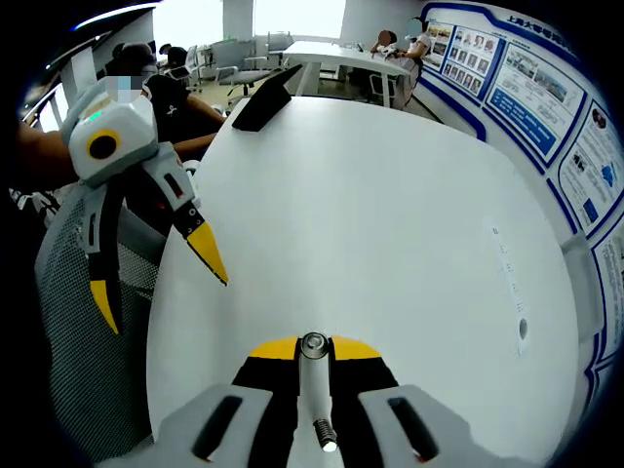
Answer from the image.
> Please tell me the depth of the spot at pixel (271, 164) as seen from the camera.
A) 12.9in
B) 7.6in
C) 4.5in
A
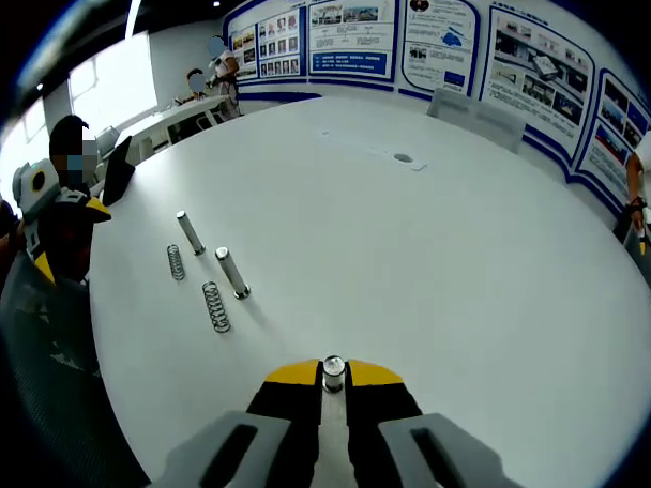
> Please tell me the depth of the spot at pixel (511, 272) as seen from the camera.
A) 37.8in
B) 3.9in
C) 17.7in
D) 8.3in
D
